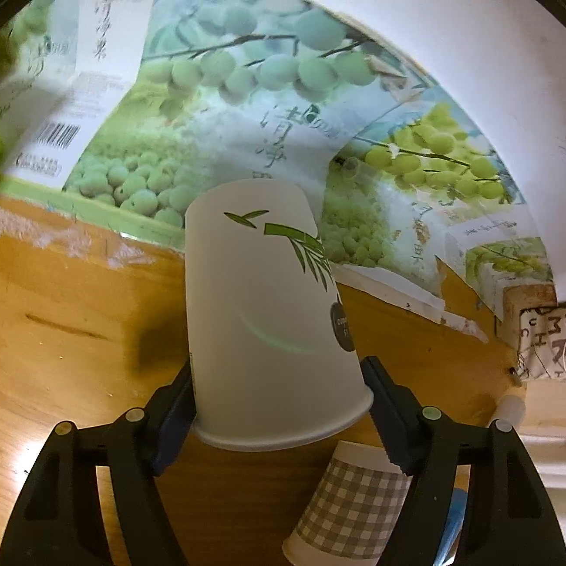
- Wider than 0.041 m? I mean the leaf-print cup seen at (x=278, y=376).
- Yep
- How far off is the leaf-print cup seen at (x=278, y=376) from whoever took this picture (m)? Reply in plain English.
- Approximately 0.076 m.
